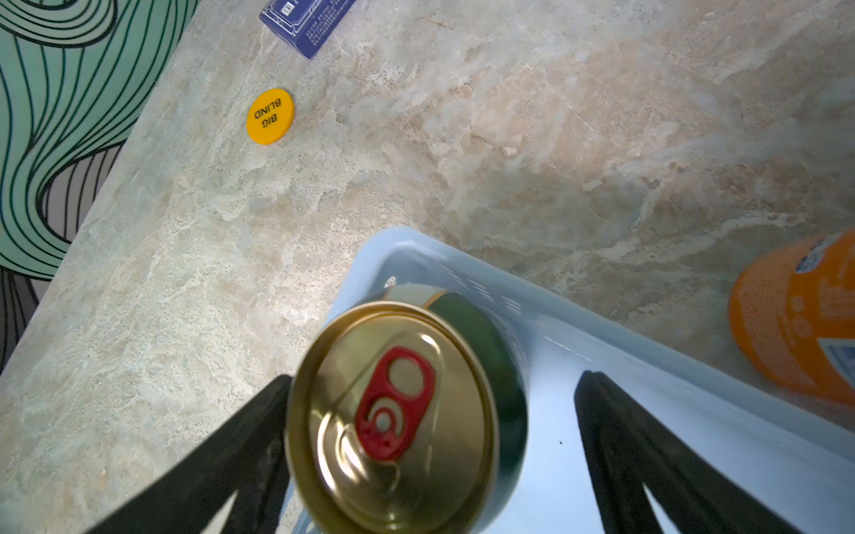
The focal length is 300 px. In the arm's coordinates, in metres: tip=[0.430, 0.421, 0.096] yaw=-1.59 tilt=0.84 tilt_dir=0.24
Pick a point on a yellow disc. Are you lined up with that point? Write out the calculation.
Yellow disc: at (271, 112)
Where the gripper would land if lowered straight down: (434, 435)
Error right in the image ≈ -0.177 m
Error up in the image ≈ 0.233 m
Image right, in the arm's axes = (cos(yaw), sin(yaw)) = (cos(-1.59), sin(-1.59)) = (-0.019, -1.000)
Image up, in the arm's axes = (-sin(yaw), cos(yaw)) = (1.000, -0.019)
Move = error right · image right + error up · image up = -0.177 · (-0.019, -1.000) + 0.233 · (1.000, -0.019) = (0.236, 0.173) m
New position = tip + move = (0.430, 0.421) + (0.236, 0.173) = (0.666, 0.594) m
Distance to move = √(0.236² + 0.173²) = 0.293 m
Lined up (within 0.02 m)? 0.293 ≥ 0.02, so no
